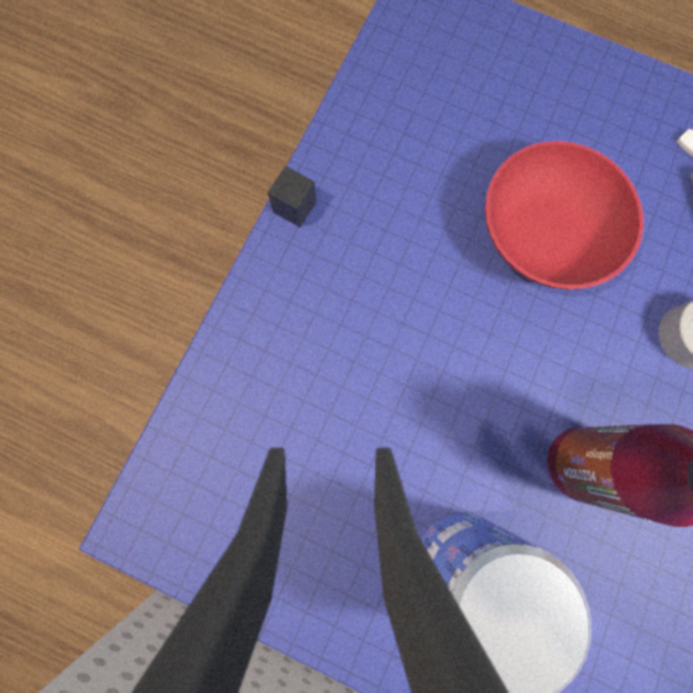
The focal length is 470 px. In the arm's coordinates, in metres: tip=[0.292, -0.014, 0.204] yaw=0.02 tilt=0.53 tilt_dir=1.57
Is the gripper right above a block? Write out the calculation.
Block: at (292, 196)
Going straight down, the gripper lands at: (333, 450)
Gap right in the image: about -0.032 m
Gap up in the image: about 0.192 m
Image right, in the arm's axes = (cos(yaw), sin(yaw)) = (cos(0.02), sin(0.02)) = (1.000, 0.020)
Image up, in the arm's axes = (-sin(yaw), cos(yaw)) = (-0.020, 1.000)
Move = gap right * image right + gap up * image up = -0.032 * (1.000, 0.020) + 0.192 * (-0.020, 1.000) = (-0.036, 0.191) m
New position = tip + move = (0.292, -0.014) + (-0.036, 0.191) = (0.256, 0.177) m
Distance to move = sqrt((-0.036)^2 + 0.191^2) = 0.194 m
Lined up (within 0.02 m)? 0.194 >= 0.02, so no
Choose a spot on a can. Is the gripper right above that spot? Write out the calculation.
Can: at (514, 602)
Going straight down, the gripper lands at: (333, 450)
Gap right in the image: about 0.093 m
Gap up in the image: about -0.072 m
Image right, in the arm's axes = (cos(yaw), sin(yaw)) = (cos(0.02), sin(0.02)) = (1.000, 0.020)
Image up, in the arm's axes = (-sin(yaw), cos(yaw)) = (-0.020, 1.000)
Move = gap right * image right + gap up * image up = 0.093 * (1.000, 0.020) + (-0.072) * (-0.020, 1.000) = (0.094, -0.070) m
New position = tip + move = (0.292, -0.014) + (0.094, -0.070) = (0.386, -0.084) m
Distance to move = sqrt(0.094^2 + (-0.070)^2) = 0.117 m
Lined up (within 0.02 m)? 0.117 >= 0.02, so no
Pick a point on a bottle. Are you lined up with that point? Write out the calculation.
Bottle: at (628, 469)
Going straight down, the gripper lands at: (333, 450)
Gap right in the image: about 0.165 m
Gap up in the image: about -0.007 m
Image right, in the arm's axes = (cos(yaw), sin(yaw)) = (cos(0.02), sin(0.02)) = (1.000, 0.020)
Image up, in the arm's axes = (-sin(yaw), cos(yaw)) = (-0.020, 1.000)
Move = gap right * image right + gap up * image up = 0.165 * (1.000, 0.020) + (-0.007) * (-0.020, 1.000) = (0.165, -0.004) m
New position = tip + move = (0.292, -0.014) + (0.165, -0.004) = (0.457, -0.018) m
Distance to move = sqrt(0.165^2 + (-0.004)^2) = 0.165 m
Lined up (within 0.02 m)? 0.165 >= 0.02, so no
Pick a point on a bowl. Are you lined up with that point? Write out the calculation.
Bowl: at (563, 215)
Going straight down, the gripper lands at: (333, 450)
Gap right in the image: about 0.193 m
Gap up in the image: about 0.193 m
Image right, in the arm's axes = (cos(yaw), sin(yaw)) = (cos(0.02), sin(0.02)) = (1.000, 0.020)
Image up, in the arm's axes = (-sin(yaw), cos(yaw)) = (-0.020, 1.000)
Move = gap right * image right + gap up * image up = 0.193 * (1.000, 0.020) + 0.193 * (-0.020, 1.000) = (0.189, 0.197) m
New position = tip + move = (0.292, -0.014) + (0.189, 0.197) = (0.481, 0.183) m
Distance to move = sqrt(0.189^2 + 0.197^2) = 0.273 m
Lined up (within 0.02 m)? 0.273 >= 0.02, so no
